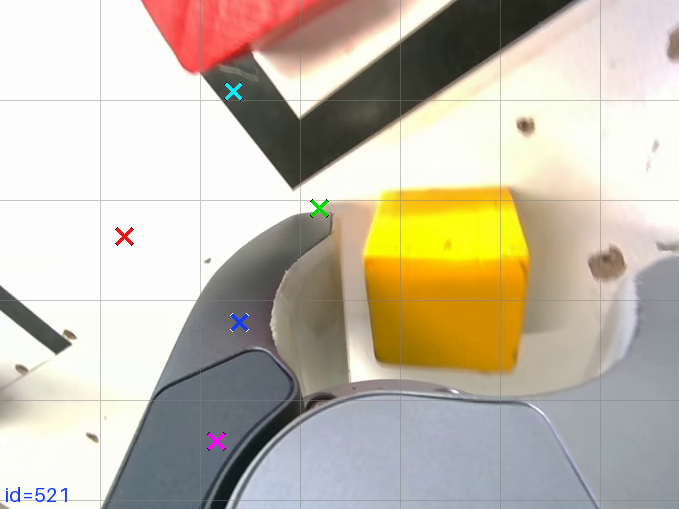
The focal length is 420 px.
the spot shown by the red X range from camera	17.5 cm
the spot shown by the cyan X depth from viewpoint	13.2 cm
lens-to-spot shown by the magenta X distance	6.1 cm
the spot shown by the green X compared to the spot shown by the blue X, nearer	The spot shown by the blue X
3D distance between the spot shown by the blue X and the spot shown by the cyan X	8.4 cm
